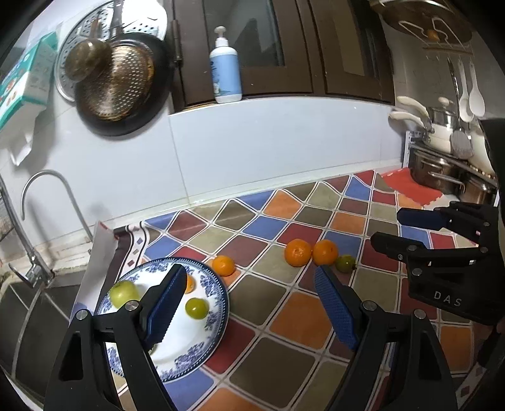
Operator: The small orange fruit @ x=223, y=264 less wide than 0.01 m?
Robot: no
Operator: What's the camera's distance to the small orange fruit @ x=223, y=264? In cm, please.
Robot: The small orange fruit @ x=223, y=264 sits about 27.9 cm away.
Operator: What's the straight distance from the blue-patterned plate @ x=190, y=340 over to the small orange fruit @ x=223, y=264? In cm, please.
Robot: It comes to 12.2 cm.
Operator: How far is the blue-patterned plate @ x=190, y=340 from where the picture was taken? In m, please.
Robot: About 0.189 m from the camera.
